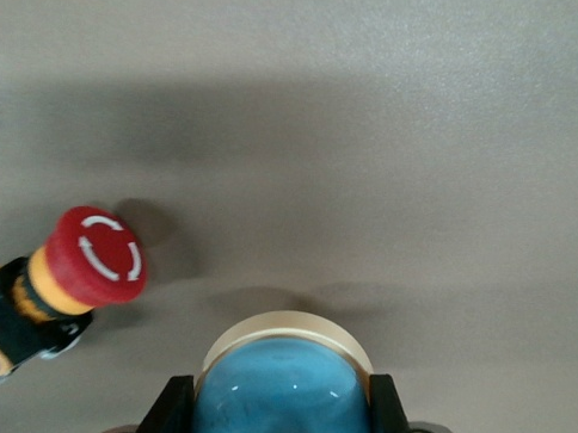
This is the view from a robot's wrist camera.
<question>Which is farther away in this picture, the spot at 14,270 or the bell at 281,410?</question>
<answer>the spot at 14,270</answer>
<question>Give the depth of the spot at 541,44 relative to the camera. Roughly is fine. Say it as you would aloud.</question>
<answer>sixteen centimetres</answer>
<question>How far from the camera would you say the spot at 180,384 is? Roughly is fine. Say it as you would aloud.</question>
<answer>fifteen centimetres</answer>
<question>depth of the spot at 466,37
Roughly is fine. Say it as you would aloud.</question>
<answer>sixteen centimetres</answer>
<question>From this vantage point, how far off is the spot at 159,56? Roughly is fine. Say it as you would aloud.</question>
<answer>seventeen centimetres</answer>
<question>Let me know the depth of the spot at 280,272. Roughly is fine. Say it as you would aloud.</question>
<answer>nineteen centimetres</answer>
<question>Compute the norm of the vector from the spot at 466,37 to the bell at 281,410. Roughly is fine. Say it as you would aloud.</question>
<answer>fourteen centimetres</answer>
